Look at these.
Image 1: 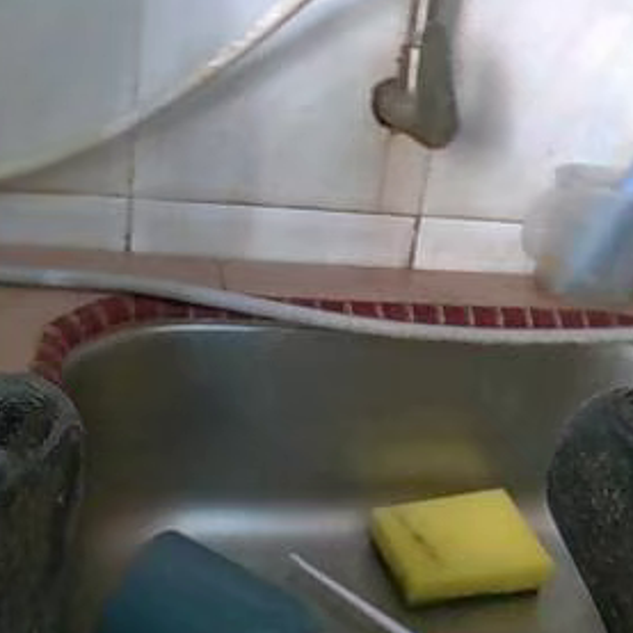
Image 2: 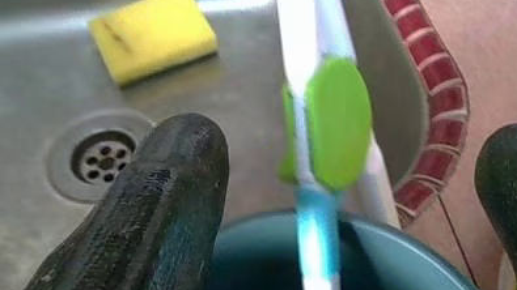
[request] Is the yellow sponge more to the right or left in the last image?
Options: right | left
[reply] left
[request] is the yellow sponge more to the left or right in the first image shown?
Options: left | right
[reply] right
